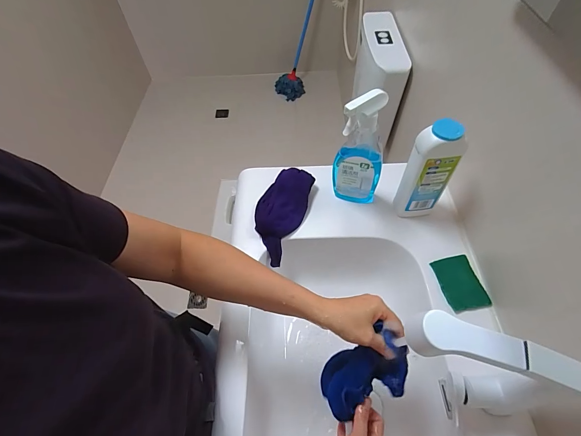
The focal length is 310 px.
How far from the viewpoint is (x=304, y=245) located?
2.162 ft

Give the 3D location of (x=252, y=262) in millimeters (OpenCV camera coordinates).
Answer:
(-55, 64, 446)

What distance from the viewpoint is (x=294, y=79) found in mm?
2217

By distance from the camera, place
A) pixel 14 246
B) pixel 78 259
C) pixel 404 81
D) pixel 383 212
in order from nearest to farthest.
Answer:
pixel 14 246
pixel 78 259
pixel 383 212
pixel 404 81

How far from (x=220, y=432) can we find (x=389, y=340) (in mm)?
285

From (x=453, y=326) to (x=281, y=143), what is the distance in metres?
2.17

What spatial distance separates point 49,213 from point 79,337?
3.84 inches

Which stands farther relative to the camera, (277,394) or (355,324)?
(277,394)

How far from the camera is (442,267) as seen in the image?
598 mm

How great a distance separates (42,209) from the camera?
0.23 metres

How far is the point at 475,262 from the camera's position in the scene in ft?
1.97

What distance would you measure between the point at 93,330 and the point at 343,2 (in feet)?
6.45

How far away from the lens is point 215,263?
423 mm

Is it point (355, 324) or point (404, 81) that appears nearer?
point (355, 324)

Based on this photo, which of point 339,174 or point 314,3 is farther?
point 314,3

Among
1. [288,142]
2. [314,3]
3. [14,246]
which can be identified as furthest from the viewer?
[288,142]

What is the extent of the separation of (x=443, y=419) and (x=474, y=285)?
0.24 m

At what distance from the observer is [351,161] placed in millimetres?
606

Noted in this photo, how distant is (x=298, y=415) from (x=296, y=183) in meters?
0.46

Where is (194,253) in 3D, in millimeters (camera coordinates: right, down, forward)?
(-131, 48, 418)

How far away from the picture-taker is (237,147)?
7.893 feet

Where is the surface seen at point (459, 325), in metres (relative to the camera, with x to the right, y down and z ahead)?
(0.178, 0.114, 0.332)

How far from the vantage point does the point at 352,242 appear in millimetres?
646
